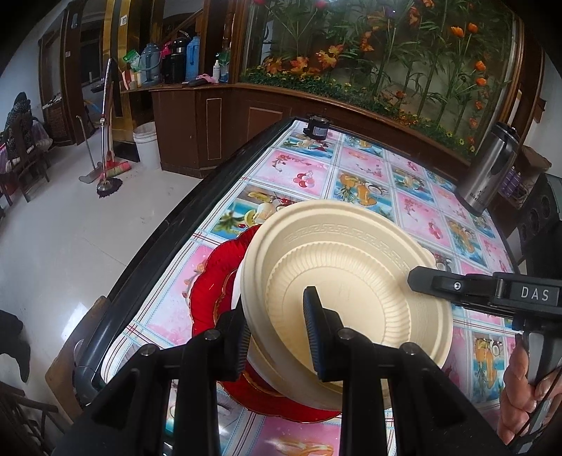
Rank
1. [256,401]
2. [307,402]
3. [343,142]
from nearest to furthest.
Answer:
[307,402] < [256,401] < [343,142]

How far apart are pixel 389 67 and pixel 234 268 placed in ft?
4.68

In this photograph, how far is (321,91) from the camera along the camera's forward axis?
109.5 centimetres

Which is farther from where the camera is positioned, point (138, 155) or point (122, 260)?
point (138, 155)

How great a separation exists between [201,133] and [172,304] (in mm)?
1443

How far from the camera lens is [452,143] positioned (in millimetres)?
1012

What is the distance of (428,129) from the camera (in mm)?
1028

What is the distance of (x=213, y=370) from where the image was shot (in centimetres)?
6.4

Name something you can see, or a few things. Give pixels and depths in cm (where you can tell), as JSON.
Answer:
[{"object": "cream bowl", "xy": [351, 280], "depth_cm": 16.5}, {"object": "steel thermos", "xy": [488, 172]}]

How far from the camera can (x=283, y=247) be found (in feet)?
0.49

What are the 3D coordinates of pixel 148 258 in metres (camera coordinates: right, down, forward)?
(-0.167, 0.028, 0.237)

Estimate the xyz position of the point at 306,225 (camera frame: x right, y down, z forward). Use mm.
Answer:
(19, -8, 157)

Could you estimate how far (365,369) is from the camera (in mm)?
56

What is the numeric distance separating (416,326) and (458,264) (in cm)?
30.8

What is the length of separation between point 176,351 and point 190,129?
1567 millimetres

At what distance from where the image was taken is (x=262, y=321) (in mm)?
95

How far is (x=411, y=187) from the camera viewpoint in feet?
1.55

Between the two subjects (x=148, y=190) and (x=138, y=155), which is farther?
(x=138, y=155)
